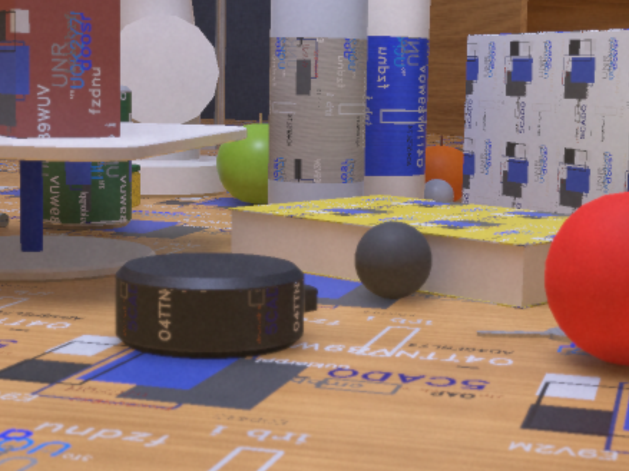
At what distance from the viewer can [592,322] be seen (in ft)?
1.655

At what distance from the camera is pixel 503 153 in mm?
966

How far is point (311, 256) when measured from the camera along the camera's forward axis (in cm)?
76.0

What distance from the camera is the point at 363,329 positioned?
59.5 centimetres

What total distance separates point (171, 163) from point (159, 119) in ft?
0.146

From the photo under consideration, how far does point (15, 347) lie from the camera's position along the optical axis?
0.545 metres

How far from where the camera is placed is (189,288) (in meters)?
0.520

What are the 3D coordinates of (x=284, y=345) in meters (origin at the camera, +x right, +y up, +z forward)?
(-0.013, -0.048, 0.543)

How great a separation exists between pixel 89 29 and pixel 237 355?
0.791 ft

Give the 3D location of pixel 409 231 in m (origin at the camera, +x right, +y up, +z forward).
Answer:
(0.051, 0.002, 0.667)

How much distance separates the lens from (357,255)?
67.2 centimetres

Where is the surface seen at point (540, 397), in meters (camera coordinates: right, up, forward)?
(0.087, -0.062, 0.474)

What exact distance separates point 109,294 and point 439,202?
28.1 cm

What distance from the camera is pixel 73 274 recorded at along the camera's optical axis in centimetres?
71.8

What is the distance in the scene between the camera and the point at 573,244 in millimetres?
511
